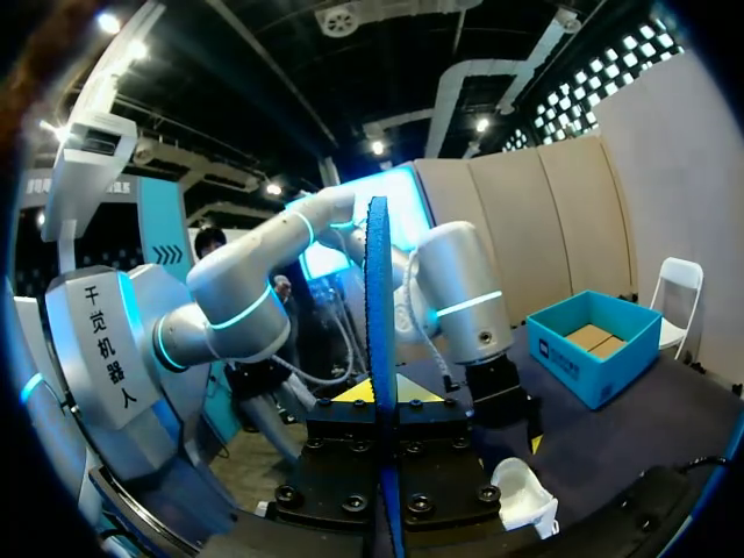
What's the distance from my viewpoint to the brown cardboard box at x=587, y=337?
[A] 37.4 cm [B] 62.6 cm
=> B
